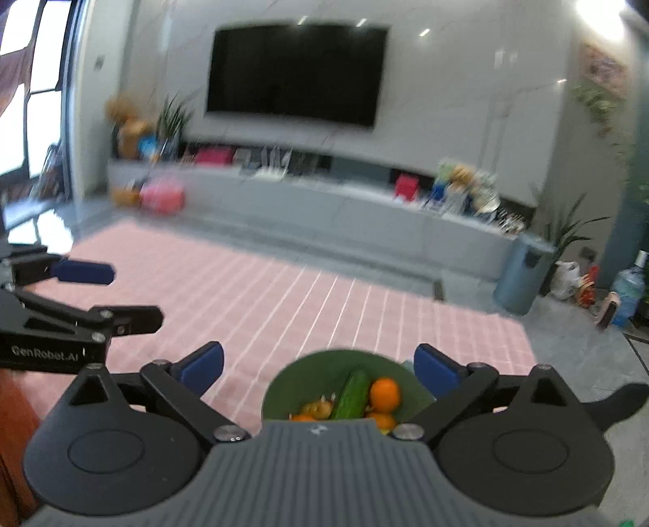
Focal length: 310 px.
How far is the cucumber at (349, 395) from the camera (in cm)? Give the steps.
Real size ~ 3.5 cm
Endpoints: (339, 392), (368, 402)
Size in the image = sqrt((368 - 339)**2 + (402 - 392)**2) = 31 px
Distance = focal length * real size / size in the image = 310 * 3.5 / 31 = 35.0 cm
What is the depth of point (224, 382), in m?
0.39
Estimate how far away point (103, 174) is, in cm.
232.0
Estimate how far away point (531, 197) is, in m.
1.59
